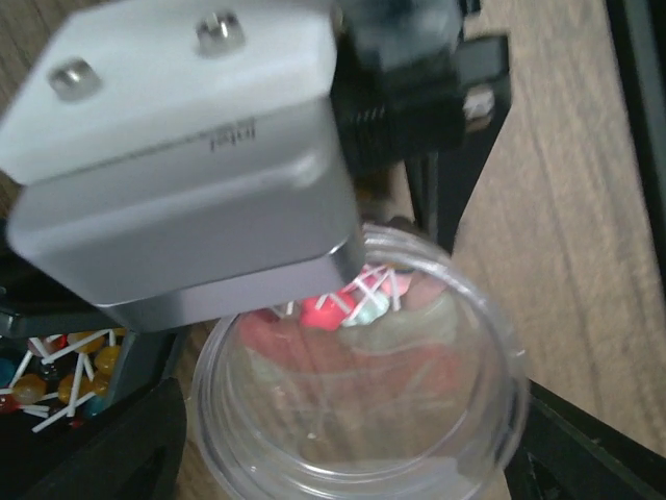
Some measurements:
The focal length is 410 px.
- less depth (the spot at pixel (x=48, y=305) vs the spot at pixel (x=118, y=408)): The spot at pixel (x=118, y=408)
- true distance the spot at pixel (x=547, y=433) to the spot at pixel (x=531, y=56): 0.163 m
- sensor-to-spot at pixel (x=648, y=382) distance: 0.217 m
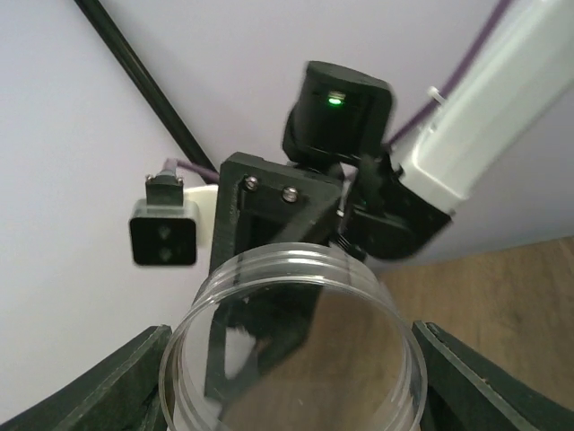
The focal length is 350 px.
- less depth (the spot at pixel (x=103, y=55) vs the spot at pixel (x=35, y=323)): The spot at pixel (x=35, y=323)
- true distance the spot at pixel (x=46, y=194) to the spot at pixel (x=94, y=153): 0.119 m
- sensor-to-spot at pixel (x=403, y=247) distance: 0.264 m
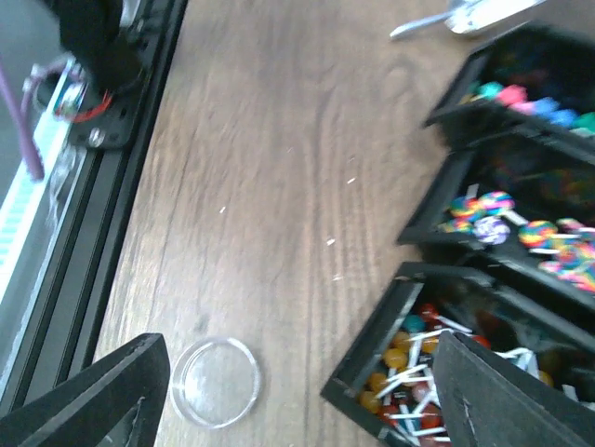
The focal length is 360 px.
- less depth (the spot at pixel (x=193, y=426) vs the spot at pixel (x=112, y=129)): The spot at pixel (x=193, y=426)
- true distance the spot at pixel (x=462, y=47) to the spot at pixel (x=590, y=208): 0.246 m
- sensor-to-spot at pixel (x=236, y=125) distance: 0.398 m
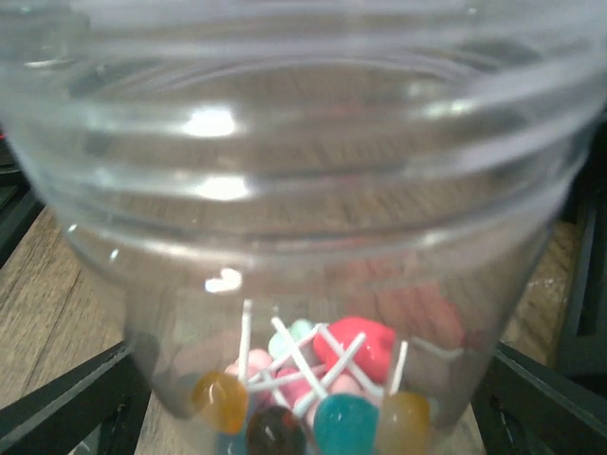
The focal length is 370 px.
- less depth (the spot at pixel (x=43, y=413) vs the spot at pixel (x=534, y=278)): The spot at pixel (x=43, y=413)
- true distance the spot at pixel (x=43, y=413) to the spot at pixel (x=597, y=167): 0.197 m
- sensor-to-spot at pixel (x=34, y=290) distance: 0.173 m
